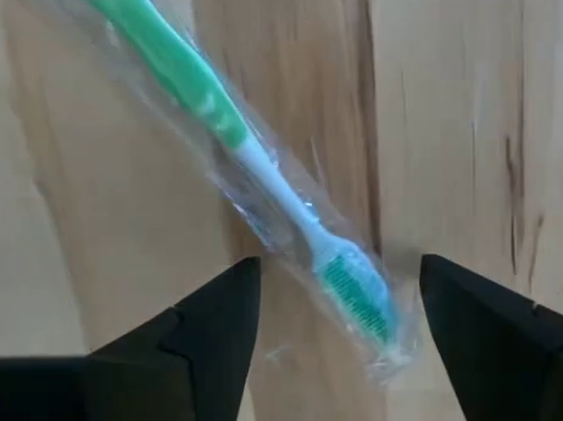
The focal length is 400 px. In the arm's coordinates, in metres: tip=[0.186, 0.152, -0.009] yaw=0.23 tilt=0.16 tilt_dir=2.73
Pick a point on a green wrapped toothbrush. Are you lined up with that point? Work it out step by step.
Green wrapped toothbrush: at (243, 166)
Where the gripper would land: (348, 268)
Gap right in the image ≈ -0.027 m
Gap up in the image ≈ 0.030 m
Image right, in the arm's axes = (cos(yaw), sin(yaw)) = (cos(0.23), sin(0.23)) = (0.974, 0.228)
Image up, in the arm's axes = (-sin(yaw), cos(yaw)) = (-0.228, 0.974)
Move = gap right × image right + gap up × image up = -0.027 × (0.974, 0.228) + 0.030 × (-0.228, 0.974) = (-0.033, 0.023) m
Target = tip + move = (0.186, 0.152) + (-0.033, 0.023) = (0.153, 0.175) m
Length of the move = √((-0.033)² + 0.023²) = 0.040 m
Lined up (within 0.02 m)? 0.040 ≥ 0.02, so no
